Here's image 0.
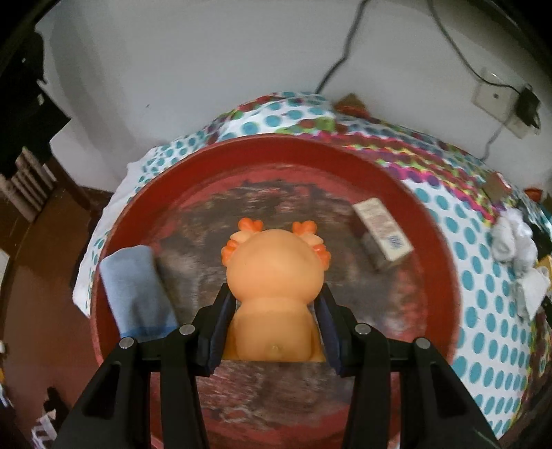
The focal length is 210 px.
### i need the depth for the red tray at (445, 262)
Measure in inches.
It's roughly 5.7 in from the lens.

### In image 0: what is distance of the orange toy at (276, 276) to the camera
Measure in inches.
Estimated at 3.6 in.

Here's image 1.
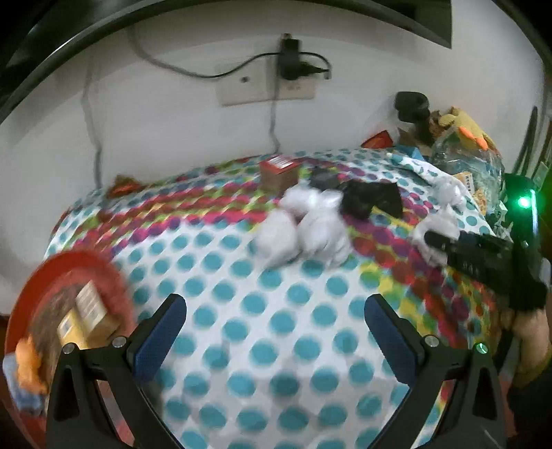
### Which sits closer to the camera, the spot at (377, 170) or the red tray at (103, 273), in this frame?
That would be the red tray at (103, 273).

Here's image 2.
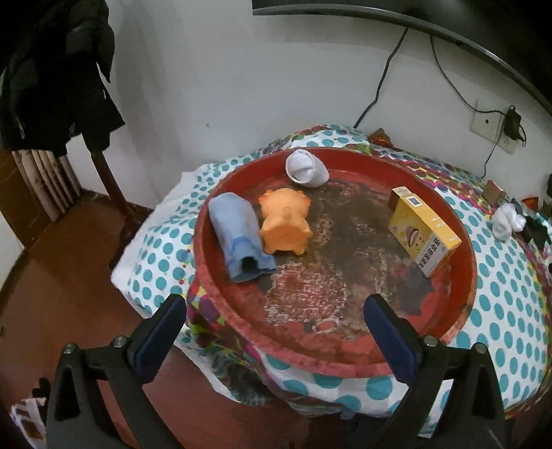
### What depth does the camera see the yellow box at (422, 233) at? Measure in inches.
The depth is 7.4 in.

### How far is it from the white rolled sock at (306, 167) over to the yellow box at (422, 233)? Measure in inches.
Straight line: 7.0 in.

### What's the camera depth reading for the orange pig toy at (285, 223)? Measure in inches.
I'd say 7.7 in.

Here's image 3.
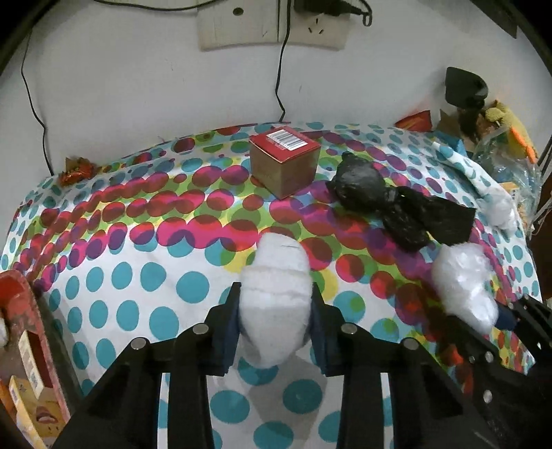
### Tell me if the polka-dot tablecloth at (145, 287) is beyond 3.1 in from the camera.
Yes.

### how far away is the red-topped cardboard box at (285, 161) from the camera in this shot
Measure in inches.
6.0 in from the camera.

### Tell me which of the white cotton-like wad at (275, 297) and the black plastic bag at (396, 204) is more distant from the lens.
Looks like the black plastic bag.

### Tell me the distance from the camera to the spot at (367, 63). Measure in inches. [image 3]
I'd say 7.8 in.

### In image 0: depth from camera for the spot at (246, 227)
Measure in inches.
It's 5.2 in away.

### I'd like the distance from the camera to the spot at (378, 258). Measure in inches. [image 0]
Roughly 6.7 in.

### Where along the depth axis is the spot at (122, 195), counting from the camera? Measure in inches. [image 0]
Depth: 17.7 in.

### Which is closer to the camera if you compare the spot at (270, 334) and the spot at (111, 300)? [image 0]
The spot at (270, 334) is the nearer one.

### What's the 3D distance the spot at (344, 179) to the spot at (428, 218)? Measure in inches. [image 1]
About 6.6 in apart.

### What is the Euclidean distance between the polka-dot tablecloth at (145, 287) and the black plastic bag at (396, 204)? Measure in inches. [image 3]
Looks like 8.1 in.

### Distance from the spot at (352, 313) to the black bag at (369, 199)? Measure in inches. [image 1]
About 6.1 in.

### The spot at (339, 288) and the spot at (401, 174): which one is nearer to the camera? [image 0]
The spot at (339, 288) is nearer the lens.

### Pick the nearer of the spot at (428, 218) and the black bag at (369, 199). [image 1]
The spot at (428, 218) is closer to the camera.

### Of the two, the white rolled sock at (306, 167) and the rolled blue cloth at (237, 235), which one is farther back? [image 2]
My answer is the white rolled sock.

